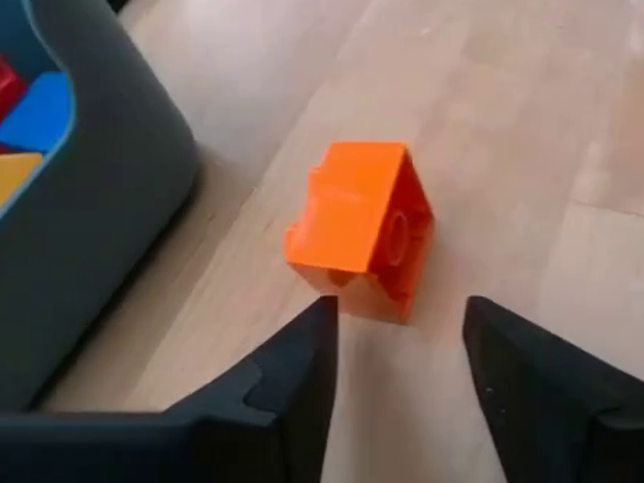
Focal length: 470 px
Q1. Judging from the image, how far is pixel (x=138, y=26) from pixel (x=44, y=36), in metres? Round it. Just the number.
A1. 0.13

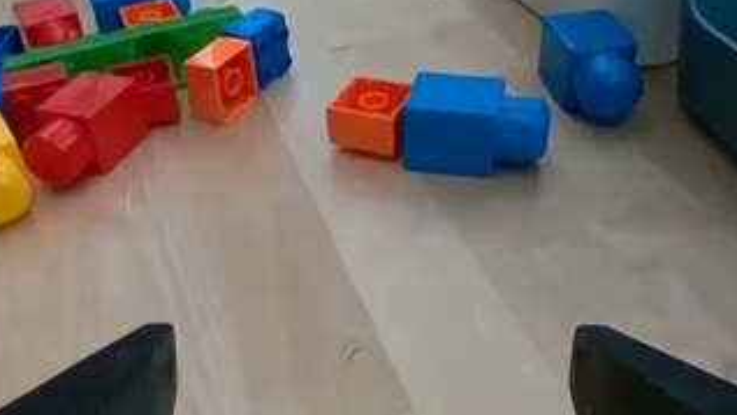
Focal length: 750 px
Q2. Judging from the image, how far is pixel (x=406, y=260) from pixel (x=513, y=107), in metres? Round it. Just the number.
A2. 0.08

